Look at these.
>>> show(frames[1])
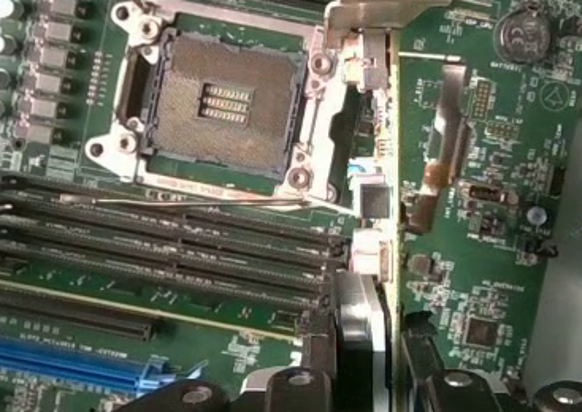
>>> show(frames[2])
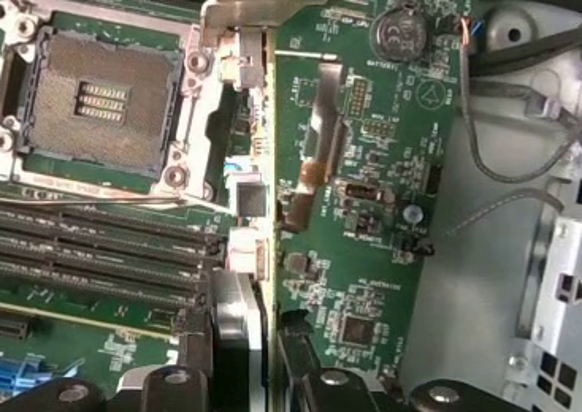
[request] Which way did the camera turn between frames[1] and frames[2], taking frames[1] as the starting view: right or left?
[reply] right
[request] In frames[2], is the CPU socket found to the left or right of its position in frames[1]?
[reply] left
